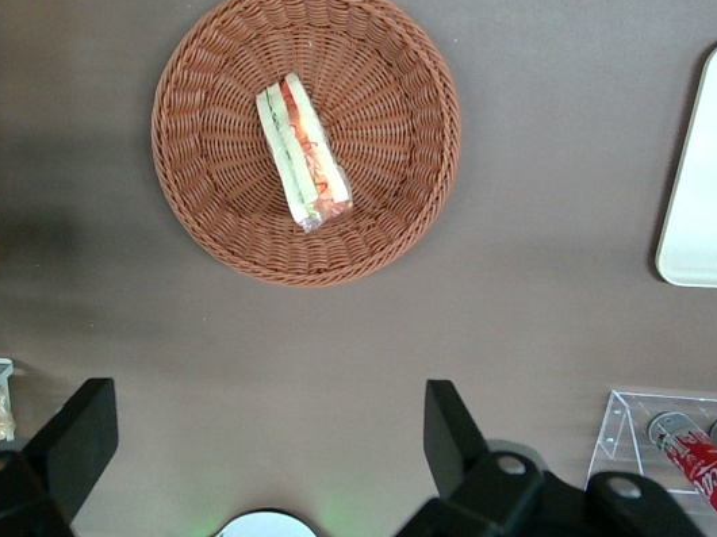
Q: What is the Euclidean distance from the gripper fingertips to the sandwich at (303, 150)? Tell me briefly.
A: 12.4 inches from the fingertips.
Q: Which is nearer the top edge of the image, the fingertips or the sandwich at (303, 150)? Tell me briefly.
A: The sandwich at (303, 150) is nearer the top of the image than the fingertips.
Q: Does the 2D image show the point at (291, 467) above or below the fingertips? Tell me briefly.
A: The point at (291, 467) appears below the fingertips in the 2D image.
